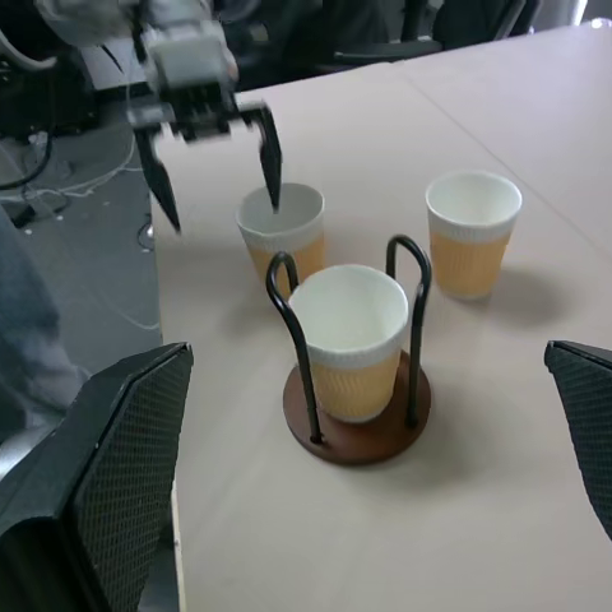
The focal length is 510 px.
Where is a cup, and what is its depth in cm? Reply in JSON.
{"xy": [473, 207], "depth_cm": 40.9}
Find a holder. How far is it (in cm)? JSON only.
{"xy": [375, 440], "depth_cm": 32.6}
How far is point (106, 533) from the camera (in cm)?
6.3
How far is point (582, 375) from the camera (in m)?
0.090
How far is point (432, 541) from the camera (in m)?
0.287
